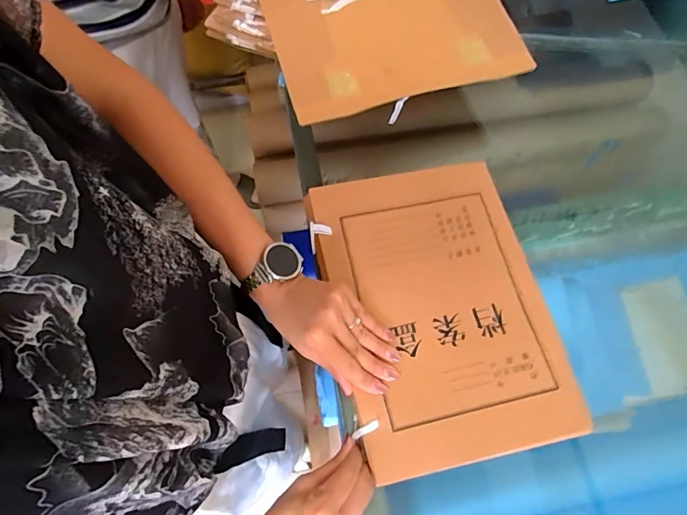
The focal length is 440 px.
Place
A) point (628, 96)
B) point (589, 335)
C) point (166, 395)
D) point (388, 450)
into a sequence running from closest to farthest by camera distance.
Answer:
point (166, 395) → point (388, 450) → point (589, 335) → point (628, 96)

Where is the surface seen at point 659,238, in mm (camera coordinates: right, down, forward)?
(430, -26, 594)

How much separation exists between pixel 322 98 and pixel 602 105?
68.4 centimetres

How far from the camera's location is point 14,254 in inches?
7.22

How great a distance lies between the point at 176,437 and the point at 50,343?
0.110 meters

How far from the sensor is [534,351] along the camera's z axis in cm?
43.7

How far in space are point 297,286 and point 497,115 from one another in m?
0.693

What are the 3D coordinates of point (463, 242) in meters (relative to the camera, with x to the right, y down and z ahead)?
(0.133, -0.016, 0.484)

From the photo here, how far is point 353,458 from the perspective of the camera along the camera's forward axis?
1.298ft

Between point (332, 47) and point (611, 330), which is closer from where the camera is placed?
point (332, 47)

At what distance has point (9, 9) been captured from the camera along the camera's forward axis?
21.9 centimetres

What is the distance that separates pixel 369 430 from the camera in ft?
1.358

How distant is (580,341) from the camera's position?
0.677 metres

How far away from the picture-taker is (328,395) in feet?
2.370

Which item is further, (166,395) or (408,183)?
(408,183)

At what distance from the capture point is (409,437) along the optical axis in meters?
0.407

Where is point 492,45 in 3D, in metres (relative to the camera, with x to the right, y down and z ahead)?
(0.181, -0.257, 0.531)

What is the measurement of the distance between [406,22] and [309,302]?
37.8cm

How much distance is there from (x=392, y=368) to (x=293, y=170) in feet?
1.756

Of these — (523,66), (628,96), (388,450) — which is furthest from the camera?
(628,96)

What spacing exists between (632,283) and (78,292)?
80.1 centimetres

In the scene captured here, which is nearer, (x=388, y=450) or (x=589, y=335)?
(x=388, y=450)

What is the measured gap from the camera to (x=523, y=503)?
22.60 inches
